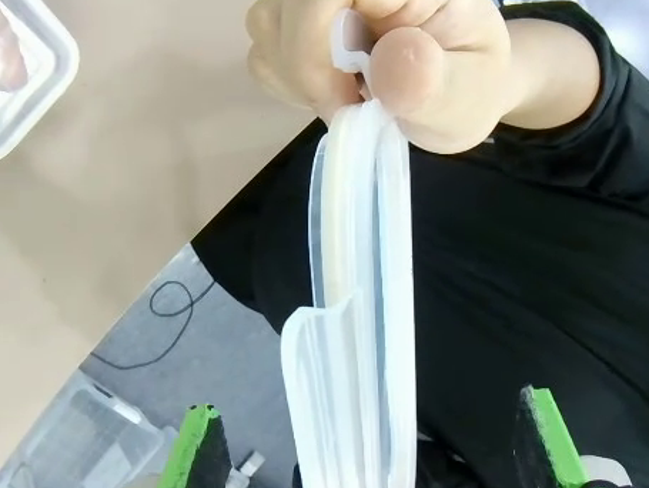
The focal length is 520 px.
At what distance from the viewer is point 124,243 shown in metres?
0.523

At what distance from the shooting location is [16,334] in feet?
1.547

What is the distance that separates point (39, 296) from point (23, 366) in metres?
0.081

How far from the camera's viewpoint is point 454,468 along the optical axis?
0.426m

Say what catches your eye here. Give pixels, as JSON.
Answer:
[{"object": "lid", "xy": [355, 366]}]

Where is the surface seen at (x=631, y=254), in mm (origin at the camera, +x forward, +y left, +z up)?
(389, -259, -5)

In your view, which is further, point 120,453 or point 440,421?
point 120,453

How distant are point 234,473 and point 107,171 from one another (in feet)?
5.331

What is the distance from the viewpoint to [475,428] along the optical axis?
16.26 inches

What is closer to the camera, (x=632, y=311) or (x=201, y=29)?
(x=632, y=311)

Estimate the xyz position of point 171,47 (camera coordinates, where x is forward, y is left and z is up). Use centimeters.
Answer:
(49.1, 15.6, 20.0)

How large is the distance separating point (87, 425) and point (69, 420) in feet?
0.230

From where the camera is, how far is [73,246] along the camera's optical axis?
489mm

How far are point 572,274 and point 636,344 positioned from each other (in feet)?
0.271

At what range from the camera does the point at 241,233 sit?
0.663 m

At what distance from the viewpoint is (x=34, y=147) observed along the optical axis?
0.439 metres

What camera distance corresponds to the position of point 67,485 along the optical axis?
1443 millimetres

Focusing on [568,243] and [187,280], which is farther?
[187,280]
